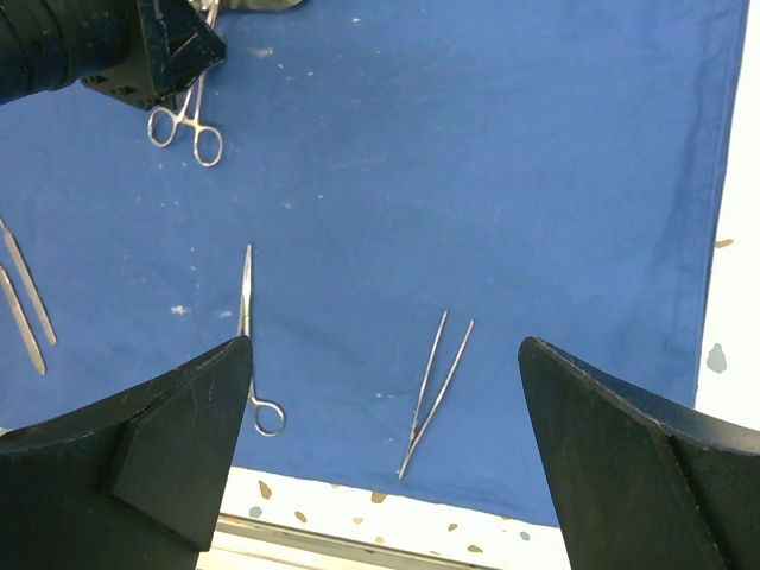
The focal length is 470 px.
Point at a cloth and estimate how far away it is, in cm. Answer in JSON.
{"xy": [502, 163], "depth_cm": 31.2}
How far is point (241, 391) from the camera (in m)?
0.14
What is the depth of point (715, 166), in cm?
28.6
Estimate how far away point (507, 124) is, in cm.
30.7
